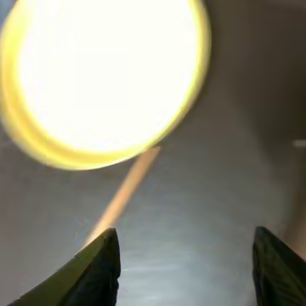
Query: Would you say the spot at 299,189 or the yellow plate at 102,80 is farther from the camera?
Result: yellow plate at 102,80
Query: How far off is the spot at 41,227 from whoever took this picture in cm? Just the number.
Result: 25.8
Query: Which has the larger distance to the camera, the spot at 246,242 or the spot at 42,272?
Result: spot at 42,272
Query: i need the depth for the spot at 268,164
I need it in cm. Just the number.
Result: 20.0
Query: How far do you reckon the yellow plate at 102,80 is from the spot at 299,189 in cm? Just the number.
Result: 18.3
